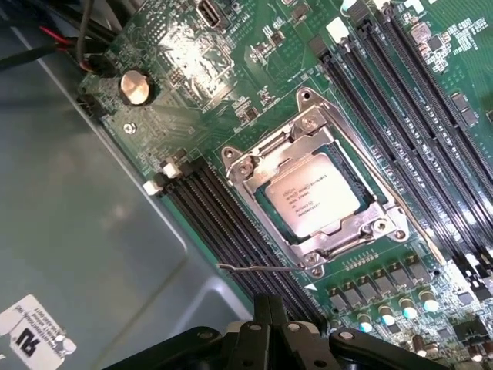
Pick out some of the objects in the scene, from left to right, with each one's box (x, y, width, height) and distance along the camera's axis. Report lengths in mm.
green motherboard: [80, 0, 413, 367], 144 mm
silver screw: [123, 123, 14, 12], 200 mm
black memory slot: [166, 160, 160, 168], 201 mm
metal CPU socket bracket: [221, 88, 189, 190], 171 mm
silver screw: [301, 116, 17, 15], 161 mm
silver screw: [311, 267, 12, 11], 198 mm
black memory slot: [318, 50, 173, 251], 160 mm
black memory slot: [340, 47, 142, 200], 153 mm
small cylindrical capacitor: [357, 314, 16, 19], 191 mm
black memory slot: [360, 22, 133, 218], 142 mm
small cylindrical capacitor: [378, 305, 18, 21], 185 mm
black memory slot: [380, 8, 113, 195], 145 mm
small cylindrical capacitor: [399, 298, 19, 21], 180 mm
small cylindrical capacitor: [412, 335, 15, 22], 192 mm
small cylindrical capacitor: [419, 291, 20, 21], 173 mm
small cylindrical capacitor: [468, 345, 15, 17], 175 mm

